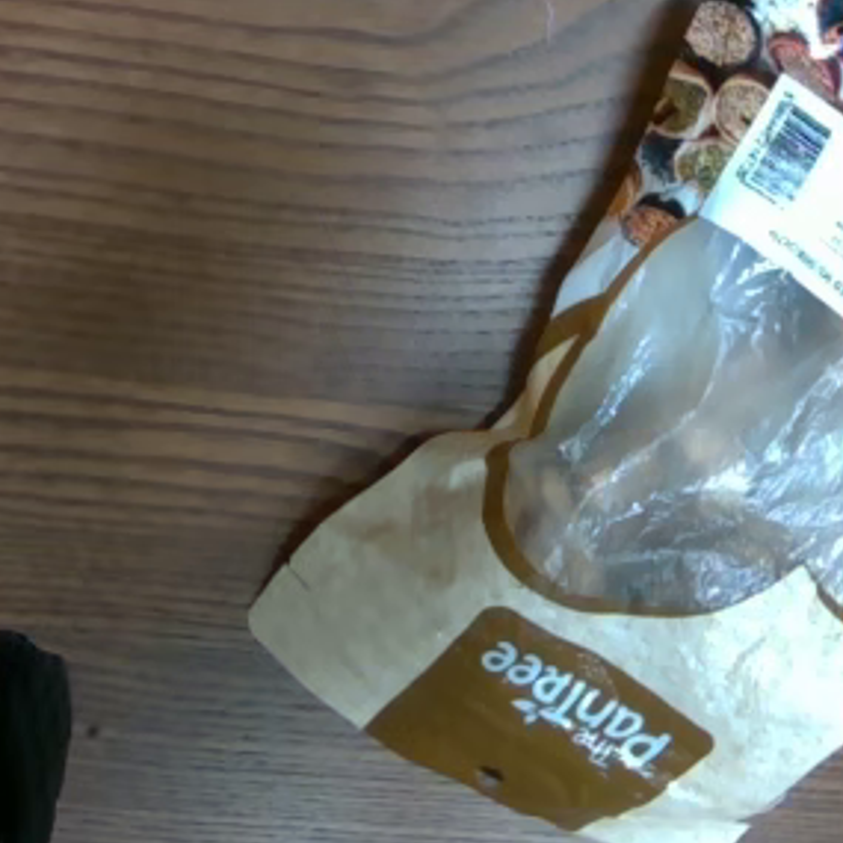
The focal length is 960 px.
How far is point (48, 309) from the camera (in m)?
0.251
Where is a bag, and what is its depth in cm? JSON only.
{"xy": [604, 610], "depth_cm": 22.1}
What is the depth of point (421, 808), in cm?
27.3
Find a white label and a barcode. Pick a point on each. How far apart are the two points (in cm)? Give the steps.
White label: pixel (820, 199), depth ≈ 21.6 cm
Barcode: pixel (788, 152), depth ≈ 21.7 cm
Offset in the image plane ≈ 1.3 cm
Depth offset = 21.7 - 21.6 = 0.1 cm
Distance = √(offset in the image plane² + depth offset²) = √(1.3² + 0.1²) = 1.3 cm
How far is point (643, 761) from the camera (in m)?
0.234
